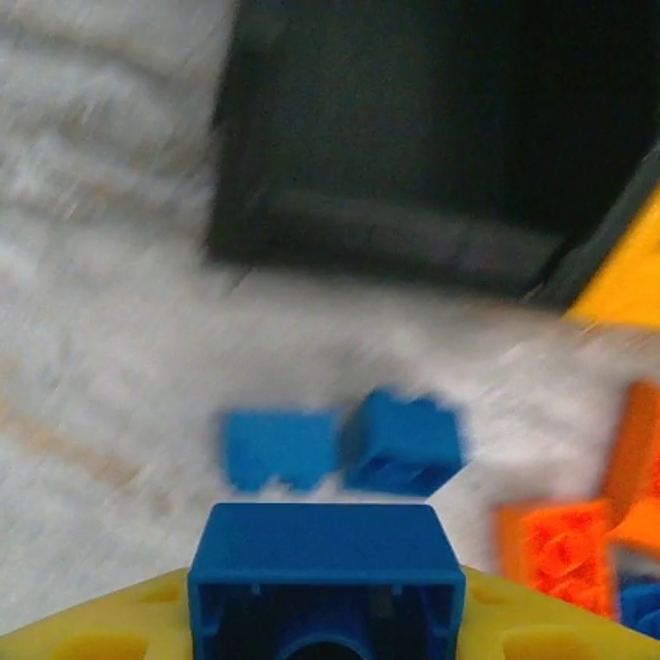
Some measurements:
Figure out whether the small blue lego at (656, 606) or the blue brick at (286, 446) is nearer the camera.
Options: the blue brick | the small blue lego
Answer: the blue brick
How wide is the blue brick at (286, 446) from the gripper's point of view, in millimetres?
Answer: 20 millimetres
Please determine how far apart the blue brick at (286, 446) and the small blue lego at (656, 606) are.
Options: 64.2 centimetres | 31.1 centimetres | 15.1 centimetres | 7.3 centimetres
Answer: 15.1 centimetres
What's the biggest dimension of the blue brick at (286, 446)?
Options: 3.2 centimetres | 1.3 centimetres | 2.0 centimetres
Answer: 3.2 centimetres
